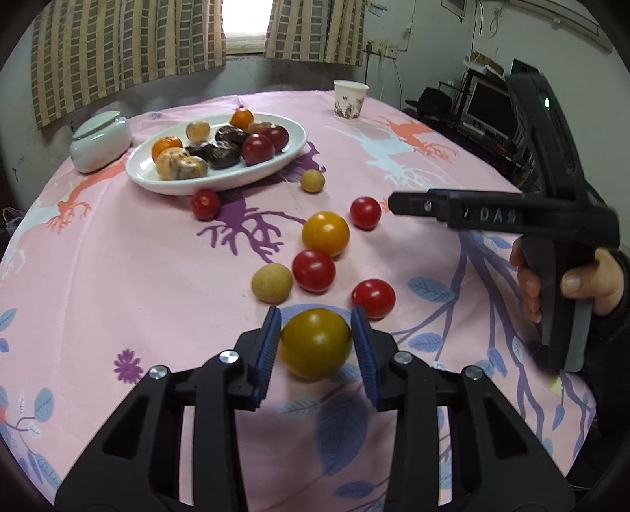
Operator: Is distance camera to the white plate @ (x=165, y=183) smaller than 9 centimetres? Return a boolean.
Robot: False
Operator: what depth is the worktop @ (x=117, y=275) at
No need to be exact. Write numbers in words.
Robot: Sixteen centimetres.
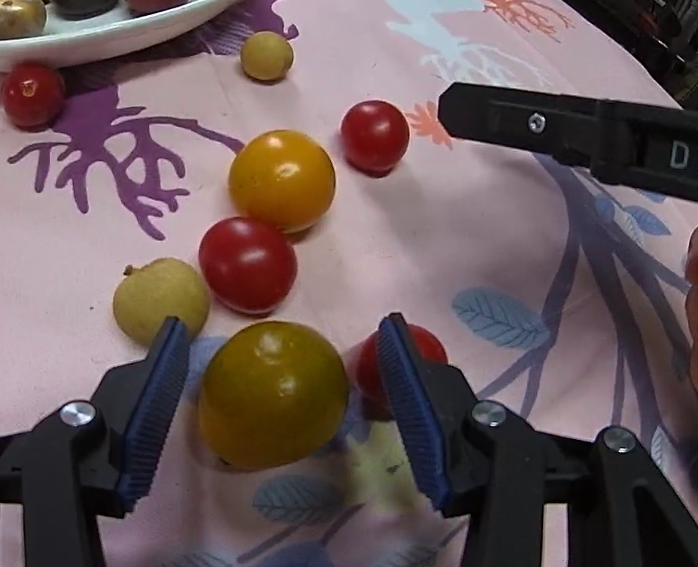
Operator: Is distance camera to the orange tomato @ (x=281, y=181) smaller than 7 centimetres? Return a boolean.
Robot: False
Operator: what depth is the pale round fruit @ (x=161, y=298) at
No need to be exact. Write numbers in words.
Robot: Twelve centimetres.
